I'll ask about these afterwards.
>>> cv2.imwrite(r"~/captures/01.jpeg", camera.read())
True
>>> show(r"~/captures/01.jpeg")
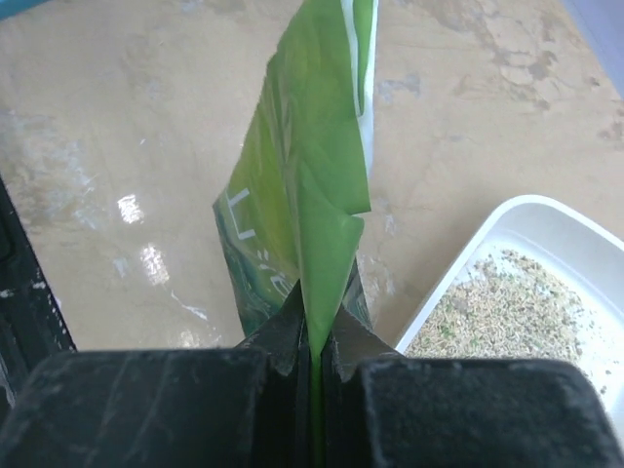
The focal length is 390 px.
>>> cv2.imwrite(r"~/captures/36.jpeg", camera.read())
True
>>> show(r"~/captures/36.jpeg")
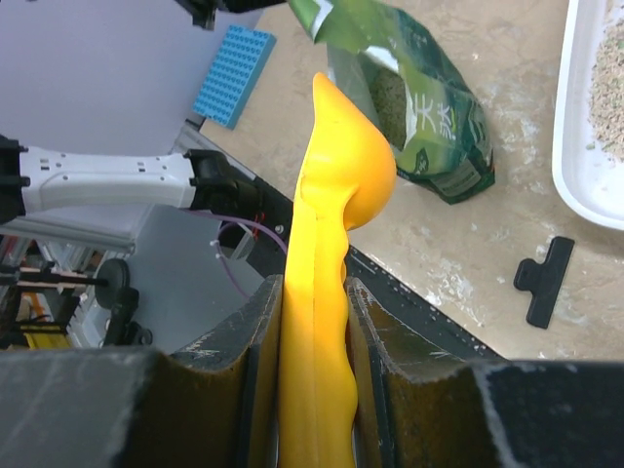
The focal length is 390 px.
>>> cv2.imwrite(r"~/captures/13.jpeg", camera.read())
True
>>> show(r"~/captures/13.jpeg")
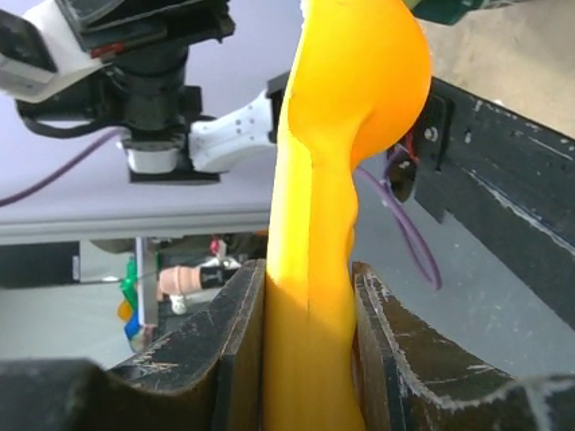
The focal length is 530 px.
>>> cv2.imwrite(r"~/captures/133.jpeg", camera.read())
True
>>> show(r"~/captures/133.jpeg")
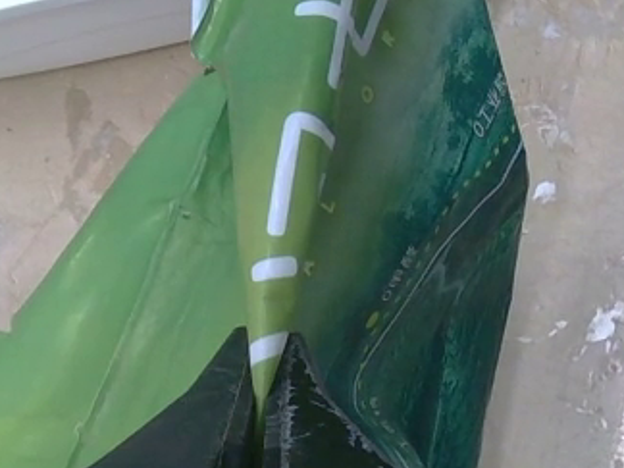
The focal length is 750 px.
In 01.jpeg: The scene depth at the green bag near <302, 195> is 91 mm.
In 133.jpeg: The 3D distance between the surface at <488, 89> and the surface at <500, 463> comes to 152 mm.
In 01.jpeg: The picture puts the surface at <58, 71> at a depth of 414 mm.
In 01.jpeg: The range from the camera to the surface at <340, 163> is 87 mm.
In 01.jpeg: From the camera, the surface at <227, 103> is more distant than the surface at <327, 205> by 338 mm.
